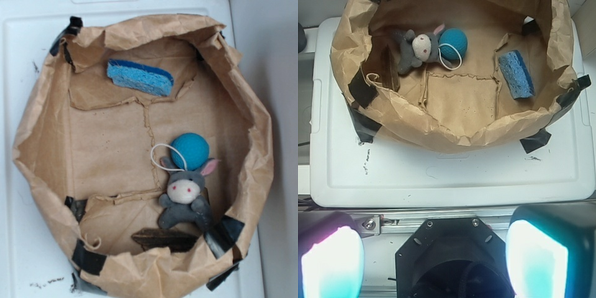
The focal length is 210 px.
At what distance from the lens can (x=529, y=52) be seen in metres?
0.303

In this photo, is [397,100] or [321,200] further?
[321,200]

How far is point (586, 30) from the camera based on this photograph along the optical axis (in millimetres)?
307

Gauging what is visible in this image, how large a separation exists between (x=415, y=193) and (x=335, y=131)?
14.9 centimetres

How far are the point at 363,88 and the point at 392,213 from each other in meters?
0.177

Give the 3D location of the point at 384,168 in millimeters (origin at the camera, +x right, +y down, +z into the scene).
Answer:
(-89, 27, 285)

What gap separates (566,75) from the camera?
19.4 centimetres

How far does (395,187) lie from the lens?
0.284 metres

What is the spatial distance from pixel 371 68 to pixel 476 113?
16.8cm

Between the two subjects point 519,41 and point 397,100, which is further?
point 519,41

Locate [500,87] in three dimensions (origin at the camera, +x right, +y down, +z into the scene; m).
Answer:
(0.078, -0.088, 0.302)

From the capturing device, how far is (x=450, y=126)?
297 millimetres

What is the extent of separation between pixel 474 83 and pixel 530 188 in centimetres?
17.1

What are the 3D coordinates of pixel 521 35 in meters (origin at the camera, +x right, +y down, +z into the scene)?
(0.113, -0.172, 0.311)

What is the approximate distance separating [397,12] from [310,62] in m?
0.171

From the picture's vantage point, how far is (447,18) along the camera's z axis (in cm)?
30.2

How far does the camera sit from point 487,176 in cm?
29.5

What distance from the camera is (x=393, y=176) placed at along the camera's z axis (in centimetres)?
28.5

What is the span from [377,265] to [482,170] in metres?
0.199

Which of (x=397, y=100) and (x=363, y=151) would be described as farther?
(x=363, y=151)

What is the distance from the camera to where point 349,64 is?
17.8 centimetres
